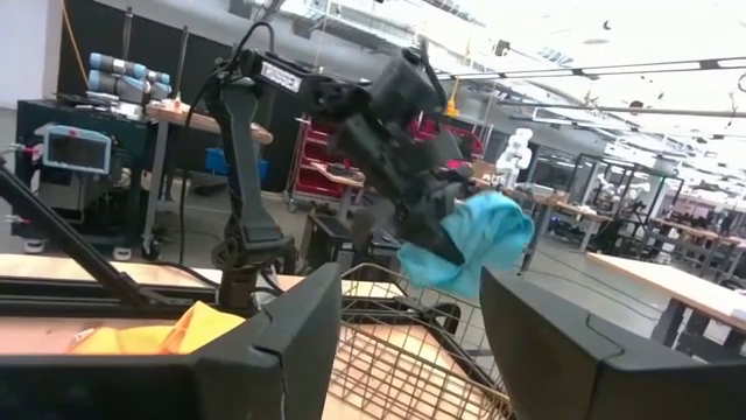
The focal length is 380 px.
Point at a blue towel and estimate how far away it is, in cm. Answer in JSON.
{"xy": [487, 225], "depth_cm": 40.0}
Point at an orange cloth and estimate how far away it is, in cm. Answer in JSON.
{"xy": [203, 324], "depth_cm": 48.7}
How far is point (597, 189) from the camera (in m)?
4.932
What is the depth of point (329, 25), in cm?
450.3
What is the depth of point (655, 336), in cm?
180.2
